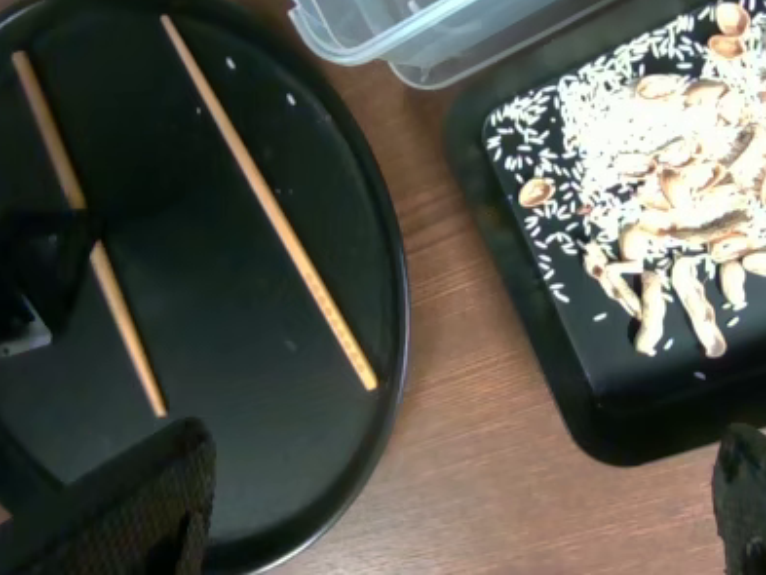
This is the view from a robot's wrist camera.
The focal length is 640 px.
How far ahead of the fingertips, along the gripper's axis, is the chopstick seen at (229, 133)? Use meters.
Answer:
0.271 m
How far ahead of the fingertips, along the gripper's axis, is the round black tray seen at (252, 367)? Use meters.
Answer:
0.230 m
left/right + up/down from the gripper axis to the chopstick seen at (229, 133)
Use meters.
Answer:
0.132 m left; 0.031 m down
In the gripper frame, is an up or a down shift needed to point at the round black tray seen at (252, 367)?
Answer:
Down
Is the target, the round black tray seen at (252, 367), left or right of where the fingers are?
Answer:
Left
